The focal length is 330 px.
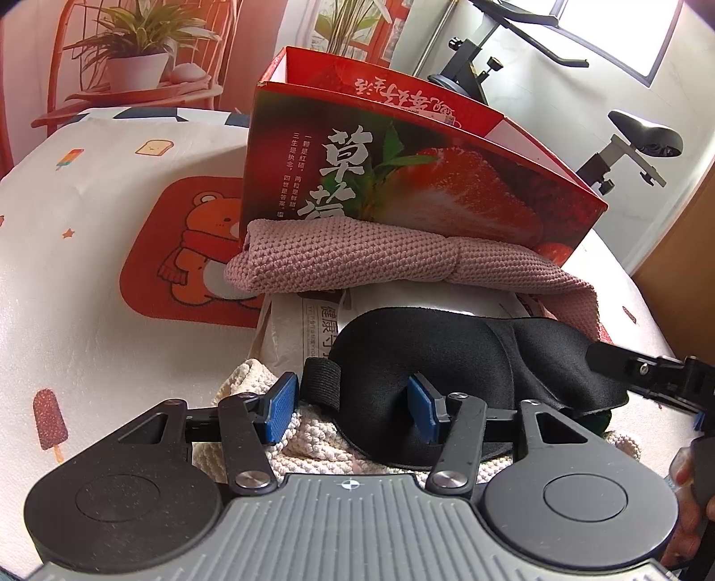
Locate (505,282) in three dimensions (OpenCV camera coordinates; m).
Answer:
(0.112, -0.014, 0.225)

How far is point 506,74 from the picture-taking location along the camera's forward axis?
1.02 meters

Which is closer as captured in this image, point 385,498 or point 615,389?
point 385,498

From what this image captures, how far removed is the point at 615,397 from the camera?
6.57 inches

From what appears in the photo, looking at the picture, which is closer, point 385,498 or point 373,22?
point 385,498

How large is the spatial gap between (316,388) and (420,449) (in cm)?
5.5

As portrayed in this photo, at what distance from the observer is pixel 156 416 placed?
0.08 m

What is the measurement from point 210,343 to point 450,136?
197 mm

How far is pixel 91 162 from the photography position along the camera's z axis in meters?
0.27

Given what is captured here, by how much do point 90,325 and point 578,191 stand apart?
0.38 m

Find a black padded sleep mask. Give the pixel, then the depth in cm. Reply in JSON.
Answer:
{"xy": [468, 348], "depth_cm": 17.6}

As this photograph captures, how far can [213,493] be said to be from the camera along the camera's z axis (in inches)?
2.06

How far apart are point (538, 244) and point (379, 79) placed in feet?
0.87

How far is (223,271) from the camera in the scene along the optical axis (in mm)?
228

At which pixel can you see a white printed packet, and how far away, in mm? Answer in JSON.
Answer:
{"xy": [303, 331], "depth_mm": 181}

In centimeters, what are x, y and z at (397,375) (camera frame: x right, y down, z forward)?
(2.2, 3.5, 15.4)

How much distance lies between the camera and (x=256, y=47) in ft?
1.98

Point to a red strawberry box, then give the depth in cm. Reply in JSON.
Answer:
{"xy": [447, 192], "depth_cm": 21.9}

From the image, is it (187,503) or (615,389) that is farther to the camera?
(615,389)

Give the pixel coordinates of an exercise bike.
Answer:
(626, 147)

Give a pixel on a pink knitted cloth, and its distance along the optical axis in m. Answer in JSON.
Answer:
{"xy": [357, 258], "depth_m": 0.190}

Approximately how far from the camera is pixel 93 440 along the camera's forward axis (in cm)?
12.6
